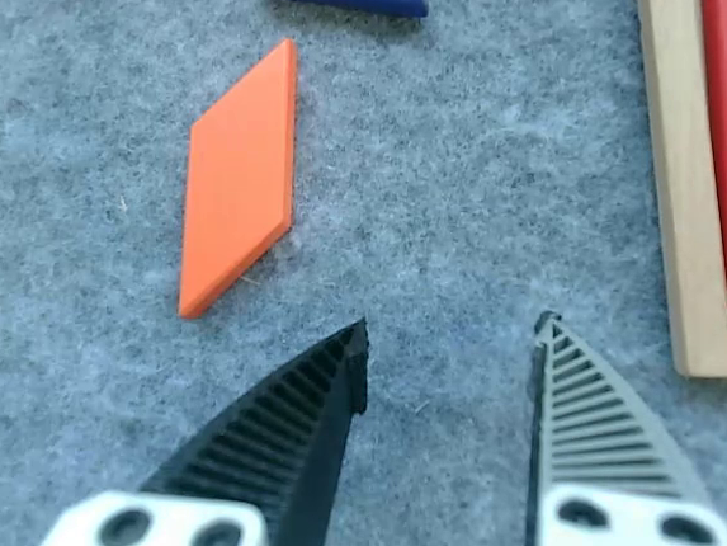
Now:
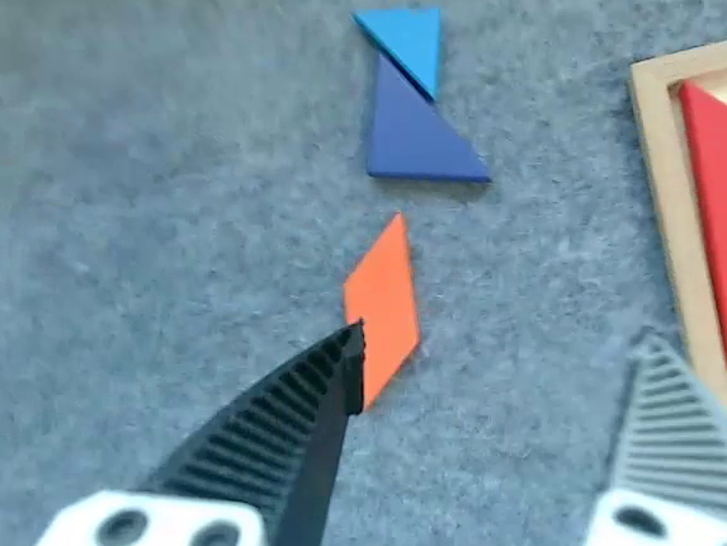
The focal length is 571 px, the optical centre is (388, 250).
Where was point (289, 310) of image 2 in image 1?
[115, 166]
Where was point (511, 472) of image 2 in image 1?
[395, 434]
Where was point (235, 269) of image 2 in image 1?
[47, 102]
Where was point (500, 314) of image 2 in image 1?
[411, 202]
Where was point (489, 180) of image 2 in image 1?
[421, 14]
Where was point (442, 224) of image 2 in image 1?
[348, 69]
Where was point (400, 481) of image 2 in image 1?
hidden
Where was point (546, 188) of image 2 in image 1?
[499, 36]
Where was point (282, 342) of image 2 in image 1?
[96, 210]
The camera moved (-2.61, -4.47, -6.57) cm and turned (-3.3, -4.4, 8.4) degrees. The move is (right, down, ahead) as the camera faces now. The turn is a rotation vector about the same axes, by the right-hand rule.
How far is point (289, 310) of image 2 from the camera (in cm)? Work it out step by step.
Match in image 1: (115, 166)
Lens distortion: small
Corrected for the turn = (115, 166) rotated by (3.3, 4.4, -8.4) degrees = (154, 172)
Parallax in y = 172 − 310 = -138 px
Pixels from centre = 172 − 250 = -78 px
Depth = (focal length × move down − pixels from centre × move ahead) / parallax = (571 × (-4.47) − (-78) × (-6.57)) / (-138) = (-2552.37 − 512.46) / (-138) = -3064.83 / (-138) = 22.2 cm
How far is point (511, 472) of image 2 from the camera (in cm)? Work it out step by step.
Match in image 1: (395, 434)
Lens distortion: small
Corrected for the turn = (395, 434) rotated by (3.3, 4.4, -8.4) degrees = (463, 393)
Parallax in y = 393 − 472 = -79 px
Pixels from centre = 393 − 250 = 143 px
Depth = (focal length × move down − pixels from centre × move ahead) / parallax = (571 × (-4.47) − 143 × (-6.57)) / (-79) = (-2552.37 − (-939.51)) / (-79) = -1612.86 / (-79) = 20.4 cm
